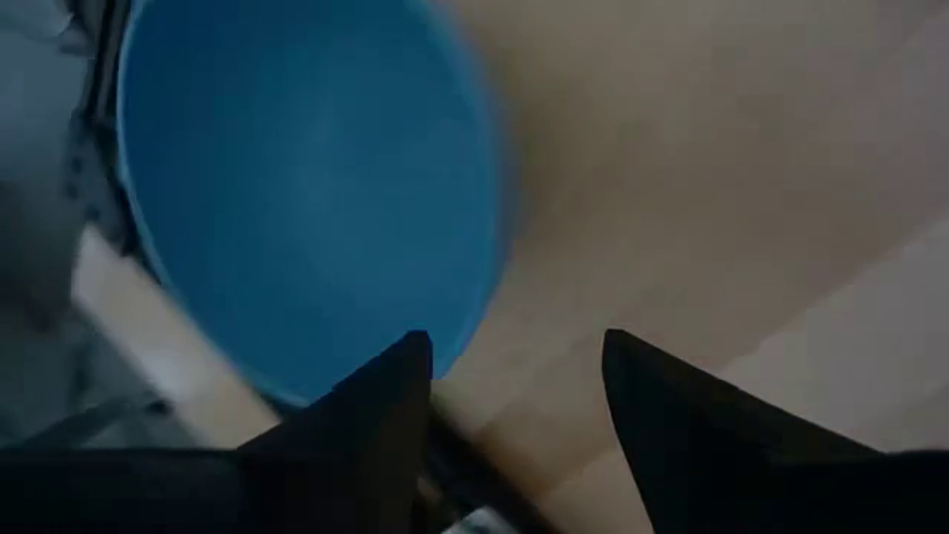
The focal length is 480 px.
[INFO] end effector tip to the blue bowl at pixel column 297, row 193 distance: 0.151 m.
